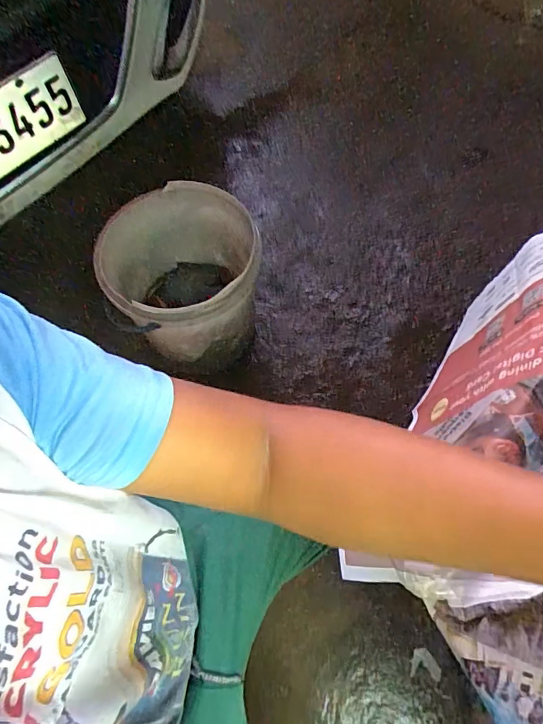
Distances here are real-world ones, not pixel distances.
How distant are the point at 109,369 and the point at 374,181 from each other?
3.626 ft

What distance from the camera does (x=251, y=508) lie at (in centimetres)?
31.7

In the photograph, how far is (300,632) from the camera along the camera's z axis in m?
0.81

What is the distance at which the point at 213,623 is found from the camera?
0.52 metres

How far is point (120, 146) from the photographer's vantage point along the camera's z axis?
1.01 m

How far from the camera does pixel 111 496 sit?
335 mm

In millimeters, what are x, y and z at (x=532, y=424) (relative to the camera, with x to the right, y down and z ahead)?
(246, 59, 426)

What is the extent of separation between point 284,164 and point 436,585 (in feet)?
3.47

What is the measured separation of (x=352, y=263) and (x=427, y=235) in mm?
193

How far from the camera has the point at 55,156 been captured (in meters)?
0.90

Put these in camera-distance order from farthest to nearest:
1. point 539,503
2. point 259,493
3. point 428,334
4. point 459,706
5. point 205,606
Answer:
point 428,334 > point 459,706 > point 205,606 > point 259,493 > point 539,503

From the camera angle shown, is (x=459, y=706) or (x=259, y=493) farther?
(x=459, y=706)

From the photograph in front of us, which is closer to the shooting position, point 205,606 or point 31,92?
point 205,606

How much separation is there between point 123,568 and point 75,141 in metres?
0.87

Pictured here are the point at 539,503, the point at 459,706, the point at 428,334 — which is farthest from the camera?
the point at 428,334

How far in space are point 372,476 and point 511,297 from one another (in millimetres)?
464

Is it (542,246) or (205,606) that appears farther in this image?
(542,246)

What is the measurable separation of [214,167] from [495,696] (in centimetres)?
109.8

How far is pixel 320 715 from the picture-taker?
77.3 centimetres

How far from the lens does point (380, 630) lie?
2.624 feet

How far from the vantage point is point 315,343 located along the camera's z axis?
3.563ft

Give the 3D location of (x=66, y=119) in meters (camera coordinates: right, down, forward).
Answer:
(-0.395, -0.466, 0.870)

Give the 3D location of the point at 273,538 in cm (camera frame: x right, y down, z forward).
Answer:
(0.3, 22.0, 56.6)
